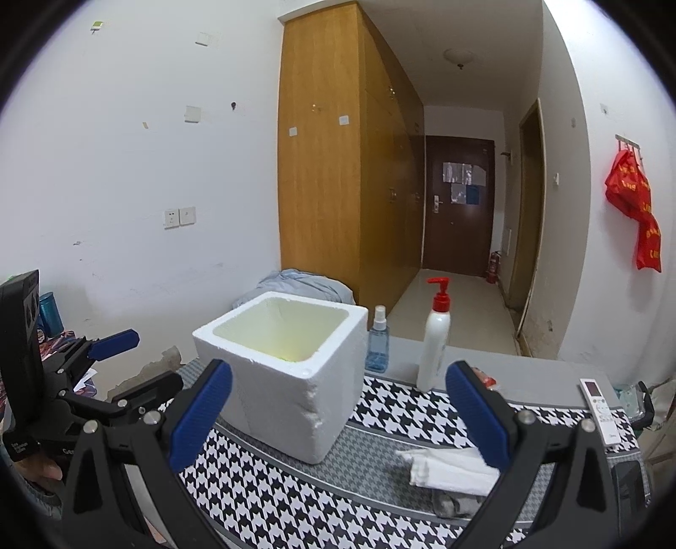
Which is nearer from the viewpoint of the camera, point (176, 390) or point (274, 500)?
point (176, 390)

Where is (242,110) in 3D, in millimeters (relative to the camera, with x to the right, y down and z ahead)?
(-562, -1035, 1175)

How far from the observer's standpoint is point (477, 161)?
9.769ft

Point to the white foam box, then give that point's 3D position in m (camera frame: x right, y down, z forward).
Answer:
(295, 381), at (-0.040, 0.088, 0.230)

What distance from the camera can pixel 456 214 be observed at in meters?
3.38

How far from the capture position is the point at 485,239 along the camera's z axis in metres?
3.28

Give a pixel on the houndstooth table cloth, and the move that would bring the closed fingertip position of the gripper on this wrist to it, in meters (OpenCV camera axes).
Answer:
(271, 486), offset (-0.085, 0.210, 0.114)

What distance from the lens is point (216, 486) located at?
9.00 inches

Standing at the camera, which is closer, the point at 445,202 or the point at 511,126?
the point at 511,126

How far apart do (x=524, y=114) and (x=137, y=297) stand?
3.27 meters

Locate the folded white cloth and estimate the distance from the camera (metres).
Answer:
[448, 467], 0.214 metres

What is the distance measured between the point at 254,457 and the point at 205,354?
157mm

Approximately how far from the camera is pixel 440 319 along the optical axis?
0.38m

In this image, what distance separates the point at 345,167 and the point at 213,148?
745 mm

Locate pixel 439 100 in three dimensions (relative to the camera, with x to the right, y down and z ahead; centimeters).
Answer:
(142.4, -263.5, 274.7)

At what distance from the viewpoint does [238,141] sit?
4.023 ft

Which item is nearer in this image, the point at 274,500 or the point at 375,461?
the point at 274,500

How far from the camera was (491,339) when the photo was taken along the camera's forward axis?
1892 mm

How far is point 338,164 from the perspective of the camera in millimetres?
1391

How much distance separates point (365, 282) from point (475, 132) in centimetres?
304.9
